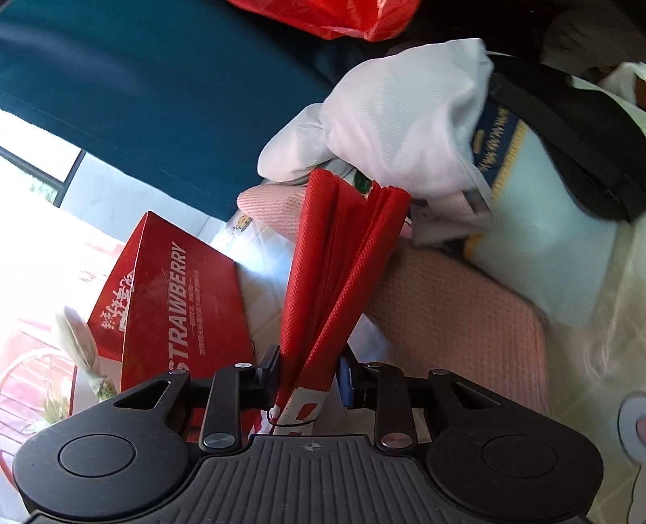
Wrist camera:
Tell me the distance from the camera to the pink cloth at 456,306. around 152 mm
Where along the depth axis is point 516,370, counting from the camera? around 118 mm
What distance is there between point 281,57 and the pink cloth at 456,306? around 379 mm
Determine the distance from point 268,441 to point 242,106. around 424 mm
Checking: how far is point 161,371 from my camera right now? around 181 mm
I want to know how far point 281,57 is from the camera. around 320 mm
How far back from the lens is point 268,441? around 59 mm
